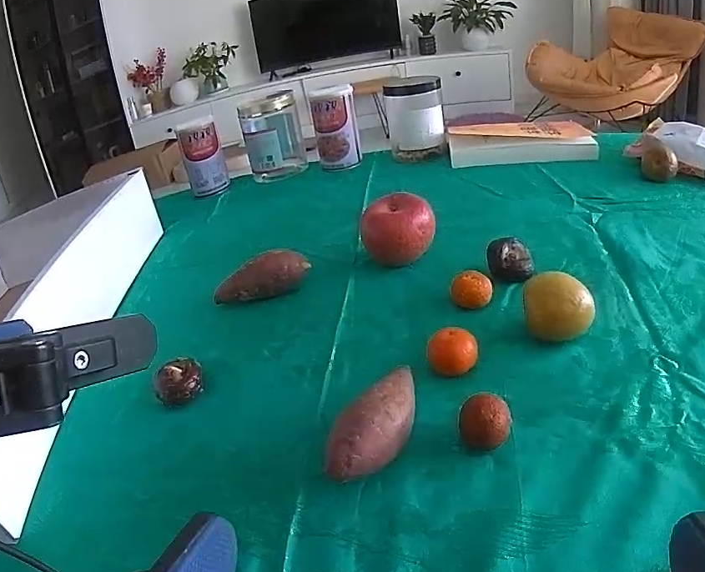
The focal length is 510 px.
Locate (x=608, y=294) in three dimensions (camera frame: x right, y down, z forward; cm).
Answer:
(20.2, 0.3, 37.3)

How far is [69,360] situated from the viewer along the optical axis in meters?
0.130

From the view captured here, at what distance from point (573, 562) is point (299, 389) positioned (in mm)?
214

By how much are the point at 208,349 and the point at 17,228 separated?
0.464m

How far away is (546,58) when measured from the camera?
1994mm

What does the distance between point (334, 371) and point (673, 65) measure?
2.235m

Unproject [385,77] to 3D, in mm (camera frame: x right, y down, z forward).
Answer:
(144, -1213, 2807)

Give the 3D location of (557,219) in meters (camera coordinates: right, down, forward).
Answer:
(0.208, -0.073, 0.498)

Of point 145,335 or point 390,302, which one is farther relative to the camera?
point 390,302

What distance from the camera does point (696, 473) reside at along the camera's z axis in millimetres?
219

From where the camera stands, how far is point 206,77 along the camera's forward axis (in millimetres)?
2959

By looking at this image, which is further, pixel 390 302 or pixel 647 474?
pixel 390 302

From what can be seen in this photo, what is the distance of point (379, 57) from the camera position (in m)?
2.898

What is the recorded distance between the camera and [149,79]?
2.996 metres

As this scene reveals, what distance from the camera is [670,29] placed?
1864mm

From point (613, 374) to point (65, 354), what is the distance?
0.999 feet

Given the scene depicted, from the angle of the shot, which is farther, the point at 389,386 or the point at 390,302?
the point at 390,302

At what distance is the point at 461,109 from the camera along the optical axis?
9.358ft

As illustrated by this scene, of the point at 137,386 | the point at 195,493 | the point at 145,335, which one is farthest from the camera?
the point at 137,386

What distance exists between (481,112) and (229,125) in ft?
4.932

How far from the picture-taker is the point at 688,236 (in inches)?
16.97

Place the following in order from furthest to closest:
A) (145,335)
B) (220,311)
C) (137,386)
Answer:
(220,311), (137,386), (145,335)

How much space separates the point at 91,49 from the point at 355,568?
357.9cm
